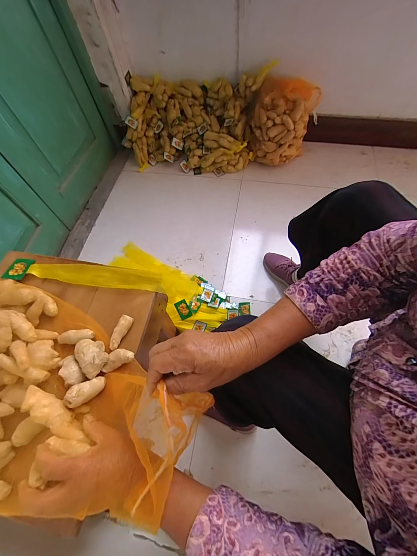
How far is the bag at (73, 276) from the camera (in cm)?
52.9
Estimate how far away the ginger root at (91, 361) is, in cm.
41.3
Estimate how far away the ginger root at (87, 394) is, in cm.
38.4
